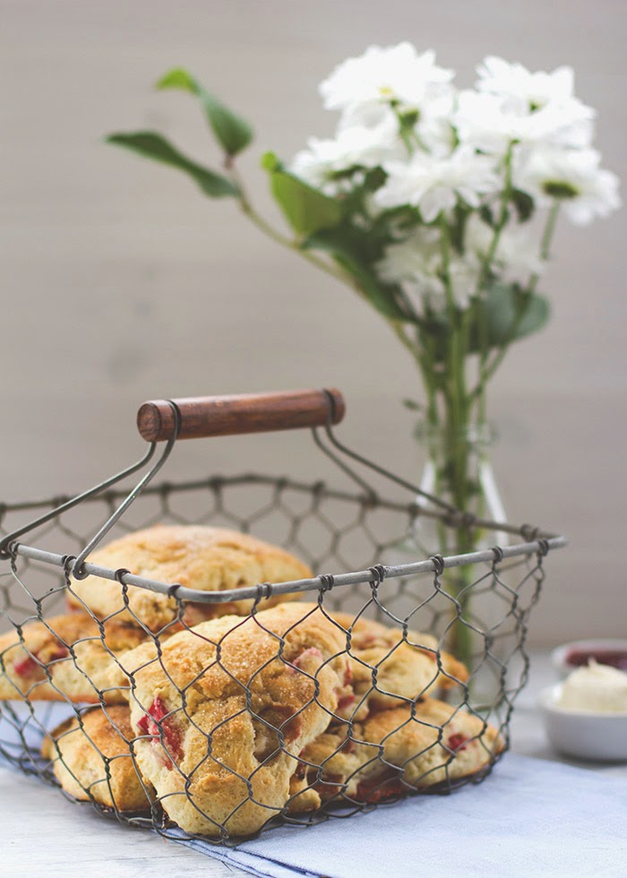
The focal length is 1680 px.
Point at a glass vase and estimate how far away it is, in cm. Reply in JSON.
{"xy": [468, 495], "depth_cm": 90.5}
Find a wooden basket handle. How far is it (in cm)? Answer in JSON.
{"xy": [239, 413], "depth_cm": 76.9}
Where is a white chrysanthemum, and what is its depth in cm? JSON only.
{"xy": [520, 123], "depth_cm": 82.7}
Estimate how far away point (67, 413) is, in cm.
100.3
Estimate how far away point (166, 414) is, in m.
0.74
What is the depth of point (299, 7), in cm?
100.7
